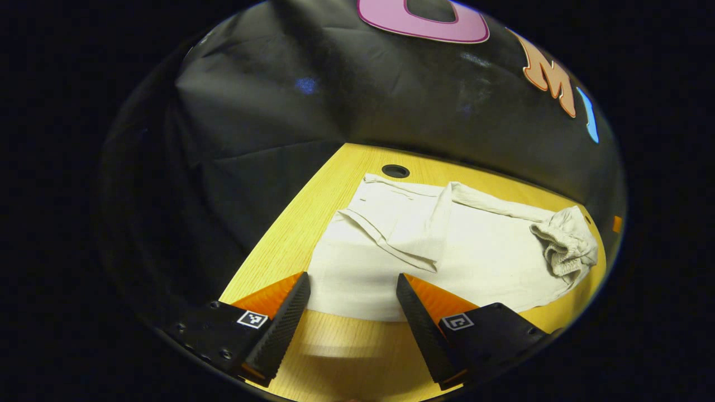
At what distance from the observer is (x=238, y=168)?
0.357 m

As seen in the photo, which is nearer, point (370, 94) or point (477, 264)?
point (477, 264)

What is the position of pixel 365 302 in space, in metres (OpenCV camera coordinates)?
(0.007, 0.094, 0.130)

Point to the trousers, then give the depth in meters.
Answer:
[475,257], 0.169 meters

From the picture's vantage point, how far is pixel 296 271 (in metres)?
0.155

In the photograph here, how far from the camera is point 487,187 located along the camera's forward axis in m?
0.318

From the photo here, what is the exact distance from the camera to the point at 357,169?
12.68 inches

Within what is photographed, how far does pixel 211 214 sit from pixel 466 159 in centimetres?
71.1

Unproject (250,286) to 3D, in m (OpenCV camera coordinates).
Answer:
(-0.102, 0.089, 0.132)

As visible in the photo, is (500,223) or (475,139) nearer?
(500,223)

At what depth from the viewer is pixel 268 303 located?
0.280ft

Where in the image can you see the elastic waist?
[567,243]

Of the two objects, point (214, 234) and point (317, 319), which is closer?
point (317, 319)

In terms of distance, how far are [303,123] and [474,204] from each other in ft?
1.250

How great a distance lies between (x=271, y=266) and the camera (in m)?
0.155

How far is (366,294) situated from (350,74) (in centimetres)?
40.4

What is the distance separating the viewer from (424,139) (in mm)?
355

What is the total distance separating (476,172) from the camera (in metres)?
0.357

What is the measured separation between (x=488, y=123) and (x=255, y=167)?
54.8cm
